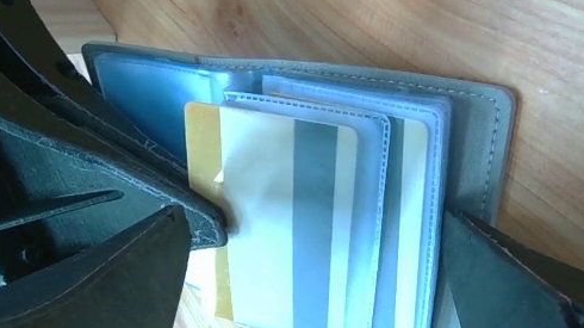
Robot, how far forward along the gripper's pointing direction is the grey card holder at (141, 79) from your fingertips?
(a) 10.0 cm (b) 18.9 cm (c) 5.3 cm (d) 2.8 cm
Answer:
(c) 5.3 cm
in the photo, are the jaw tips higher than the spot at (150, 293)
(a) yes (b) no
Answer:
(a) yes
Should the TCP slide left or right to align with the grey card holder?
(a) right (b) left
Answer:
(b) left
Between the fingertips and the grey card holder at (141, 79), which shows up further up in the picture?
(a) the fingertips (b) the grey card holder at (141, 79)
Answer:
(b) the grey card holder at (141, 79)
